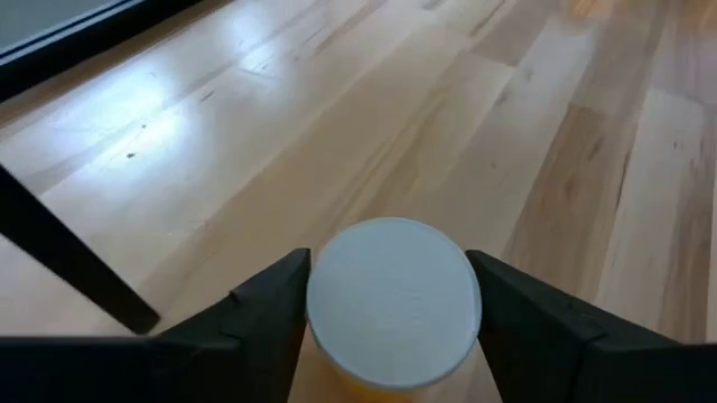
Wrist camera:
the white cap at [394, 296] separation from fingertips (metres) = 0.018
